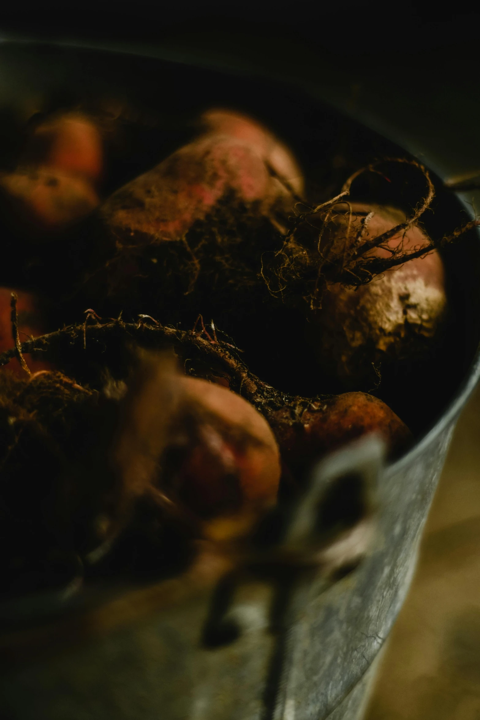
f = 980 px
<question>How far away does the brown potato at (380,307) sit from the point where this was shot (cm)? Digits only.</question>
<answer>47.8</answer>
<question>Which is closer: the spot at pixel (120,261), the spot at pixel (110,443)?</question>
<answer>spot at pixel (110,443)</answer>
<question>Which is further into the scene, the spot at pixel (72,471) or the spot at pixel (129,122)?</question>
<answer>spot at pixel (129,122)</answer>
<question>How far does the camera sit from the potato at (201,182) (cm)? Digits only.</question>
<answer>51.2</answer>
